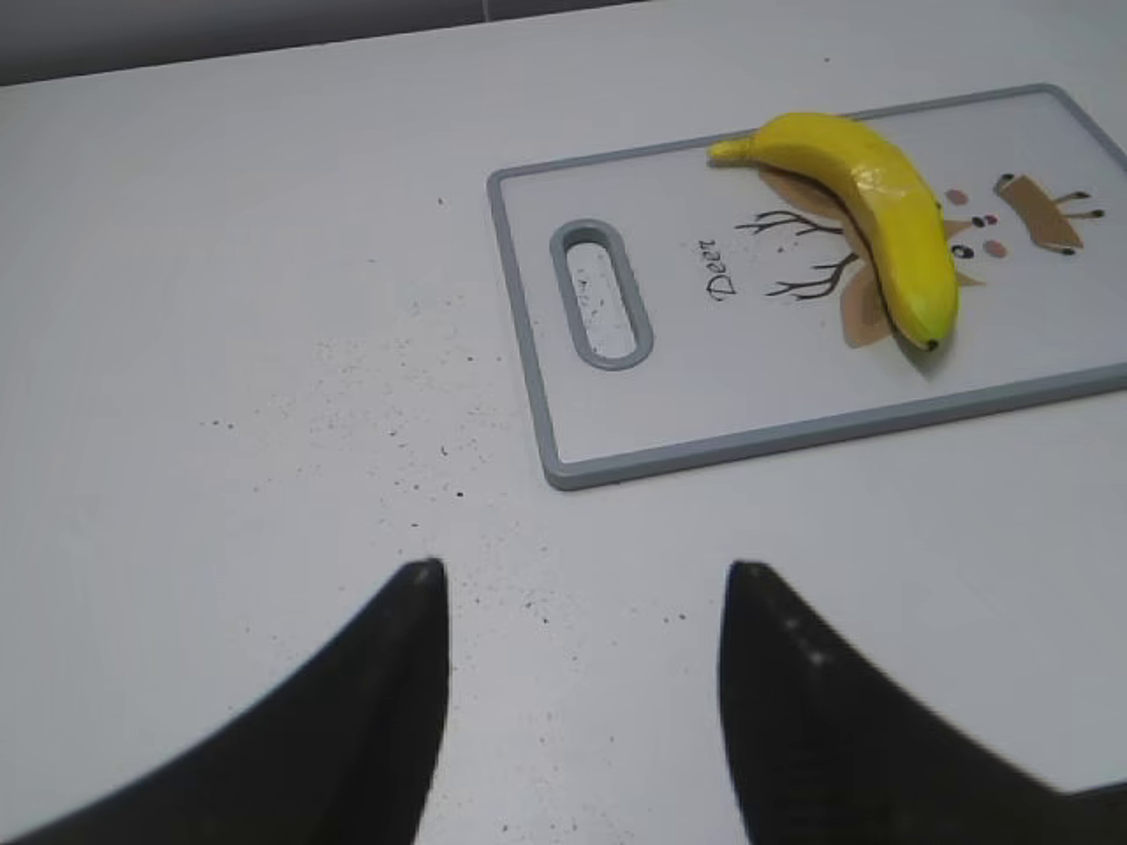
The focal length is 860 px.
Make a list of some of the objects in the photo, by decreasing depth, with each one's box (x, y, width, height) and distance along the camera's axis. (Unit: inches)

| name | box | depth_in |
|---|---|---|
| white cutting board | [490, 86, 637, 403] | 17.0 |
| yellow banana | [708, 113, 250, 236] | 16.9 |

